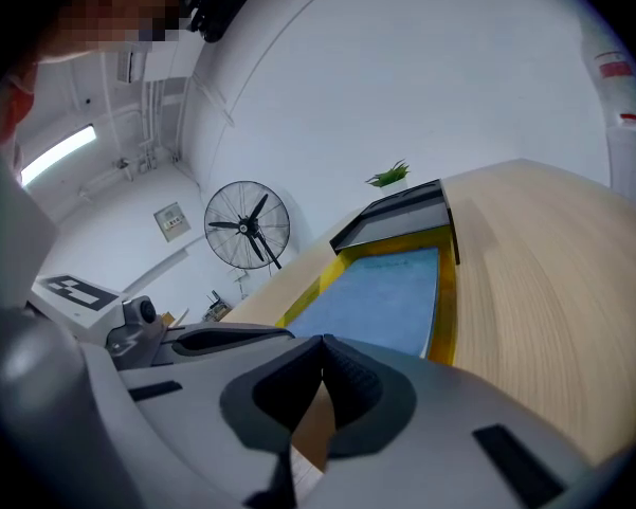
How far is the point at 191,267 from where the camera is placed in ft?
7.38

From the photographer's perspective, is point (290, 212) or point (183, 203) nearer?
point (290, 212)

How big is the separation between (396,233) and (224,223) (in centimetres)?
139.8

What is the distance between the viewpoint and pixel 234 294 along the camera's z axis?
105.20 inches

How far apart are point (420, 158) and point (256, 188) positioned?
3.744ft

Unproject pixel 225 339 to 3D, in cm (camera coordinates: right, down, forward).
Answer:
(-7.1, 6.4, 10.5)

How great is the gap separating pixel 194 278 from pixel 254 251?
1764 millimetres

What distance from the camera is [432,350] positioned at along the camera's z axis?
112 mm

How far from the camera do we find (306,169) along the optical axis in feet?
3.45

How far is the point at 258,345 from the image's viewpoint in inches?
3.86

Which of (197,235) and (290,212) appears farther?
(197,235)

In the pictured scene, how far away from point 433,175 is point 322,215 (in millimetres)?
781

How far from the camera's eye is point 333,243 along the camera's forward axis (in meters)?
0.29

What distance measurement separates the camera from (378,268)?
22.0cm

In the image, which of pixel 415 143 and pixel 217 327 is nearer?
pixel 217 327

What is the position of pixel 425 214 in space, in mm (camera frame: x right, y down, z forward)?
(174, -66, 225)

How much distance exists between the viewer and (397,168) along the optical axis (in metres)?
0.49

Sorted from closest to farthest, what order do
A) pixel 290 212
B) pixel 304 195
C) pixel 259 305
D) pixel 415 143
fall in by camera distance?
pixel 259 305 → pixel 415 143 → pixel 304 195 → pixel 290 212

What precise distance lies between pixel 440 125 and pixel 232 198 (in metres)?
1.44

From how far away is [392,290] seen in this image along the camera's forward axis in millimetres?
153

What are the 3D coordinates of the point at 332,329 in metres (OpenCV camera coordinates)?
(0.014, 0.073, 0.145)

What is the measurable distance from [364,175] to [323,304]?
88.5cm

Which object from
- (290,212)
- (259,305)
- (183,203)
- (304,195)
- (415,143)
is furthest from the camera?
(183,203)
